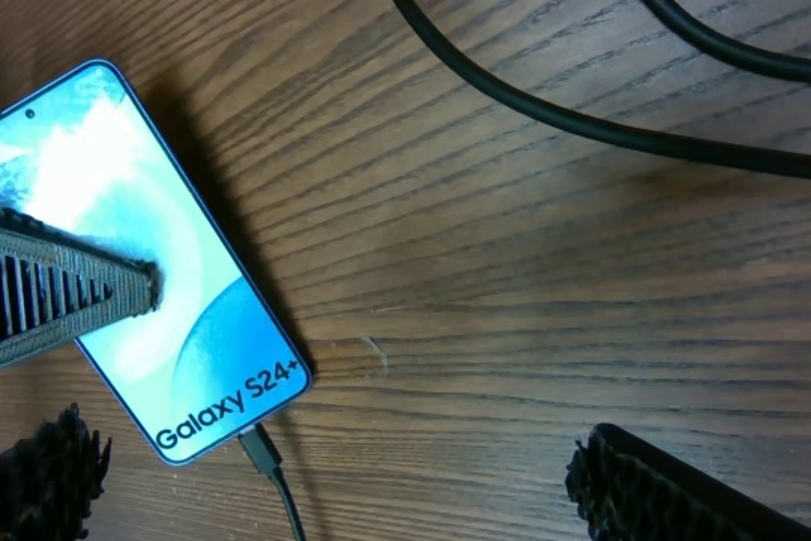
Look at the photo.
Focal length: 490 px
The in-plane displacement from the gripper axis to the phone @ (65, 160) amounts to 0.114 metres to the left and 0.030 metres up.
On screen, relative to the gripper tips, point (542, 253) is higher.
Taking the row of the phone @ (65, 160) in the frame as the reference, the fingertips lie below it.
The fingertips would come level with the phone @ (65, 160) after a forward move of 0.121 metres.
